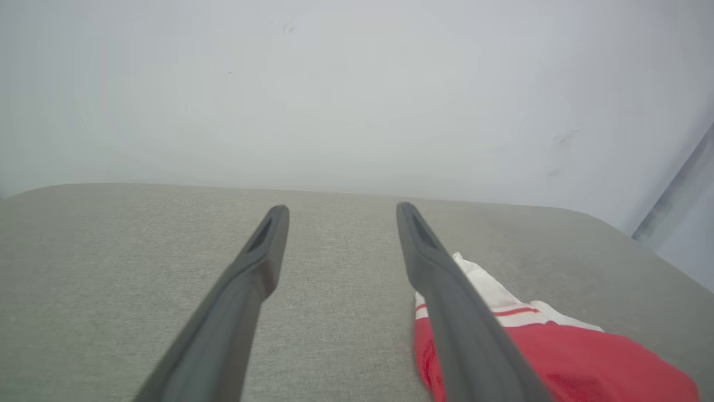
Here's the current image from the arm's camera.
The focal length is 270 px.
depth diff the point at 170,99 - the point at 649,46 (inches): -4.3
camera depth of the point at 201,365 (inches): 2.1
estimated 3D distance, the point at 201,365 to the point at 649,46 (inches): 40.8
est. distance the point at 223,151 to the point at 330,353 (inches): 19.8
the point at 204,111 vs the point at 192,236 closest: point at 192,236
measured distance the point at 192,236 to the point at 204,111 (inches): 13.0
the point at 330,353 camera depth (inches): 8.7
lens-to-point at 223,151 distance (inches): 23.1
